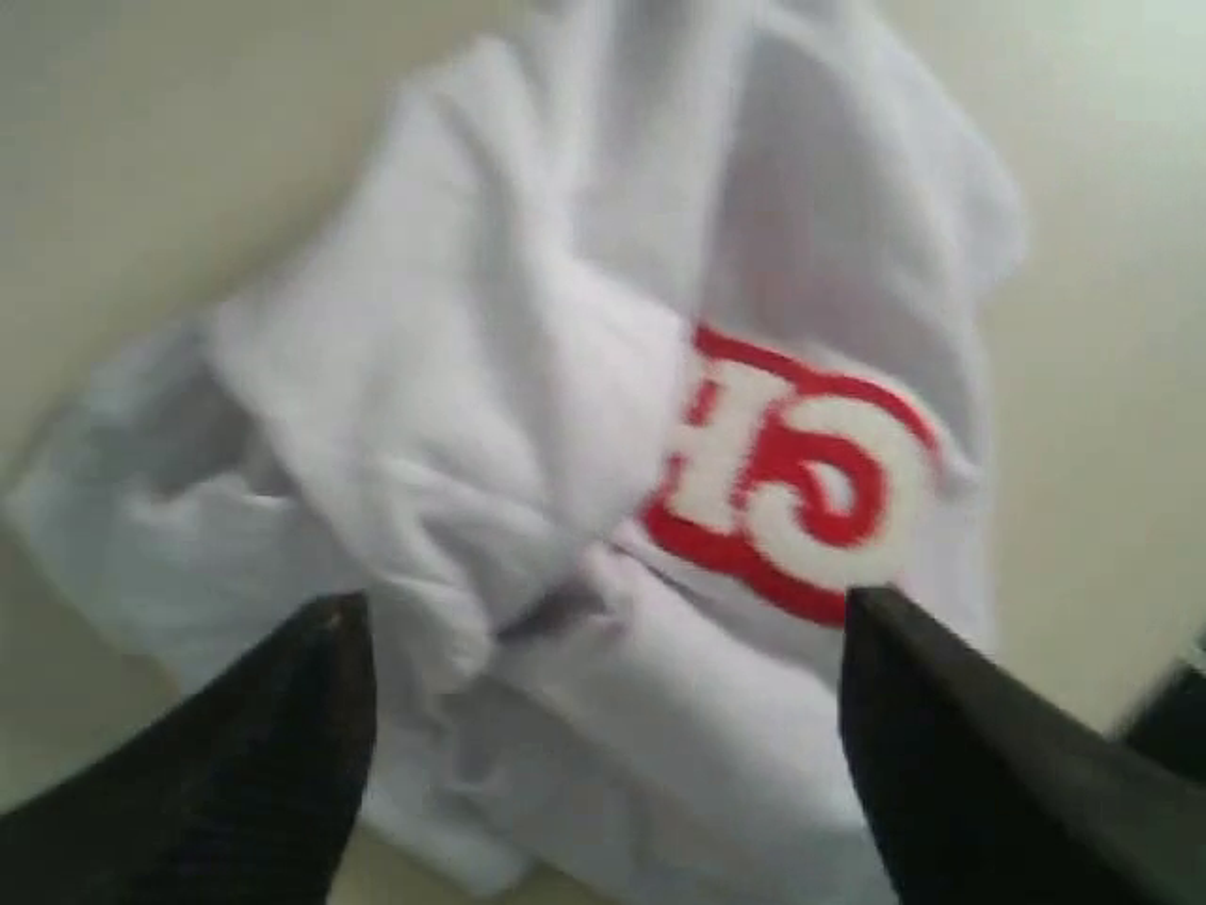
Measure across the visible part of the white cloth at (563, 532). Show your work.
True size: about 34.5 cm
Opposite edges: (366, 811), (906, 49)
Size in the image = sqrt((906 - 366)^2 + (811 - 49)^2) = 934 px
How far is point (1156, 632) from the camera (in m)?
0.38
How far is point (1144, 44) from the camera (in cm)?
41.1
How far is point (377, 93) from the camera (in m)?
0.36
